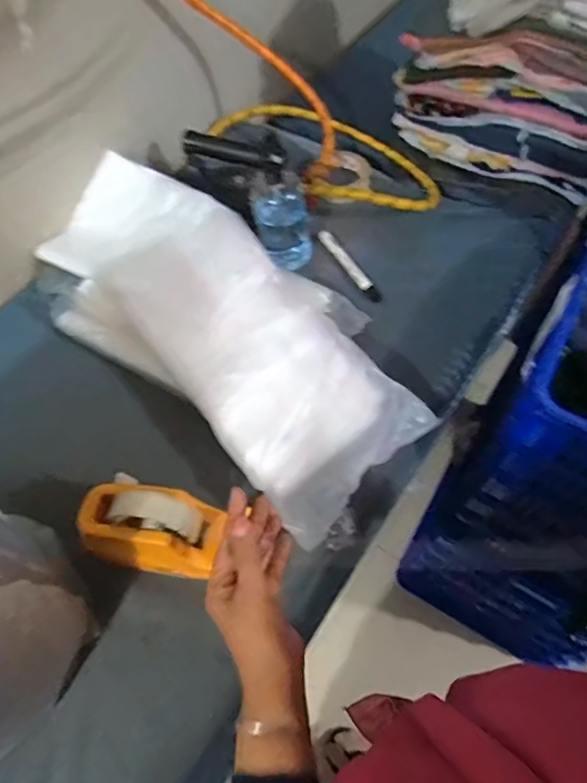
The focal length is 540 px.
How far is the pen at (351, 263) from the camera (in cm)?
81.0
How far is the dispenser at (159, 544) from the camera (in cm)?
55.4
